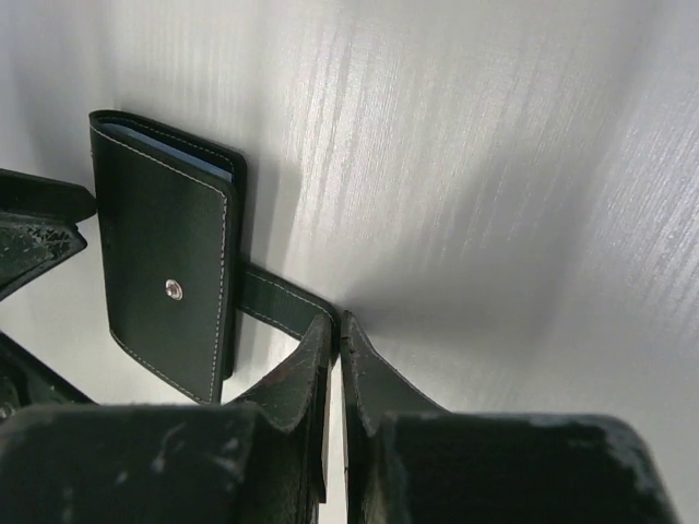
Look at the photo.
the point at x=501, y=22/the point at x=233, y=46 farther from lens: The point at x=233, y=46
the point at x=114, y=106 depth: 17.6 centimeters
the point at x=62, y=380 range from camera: 30.1 centimeters
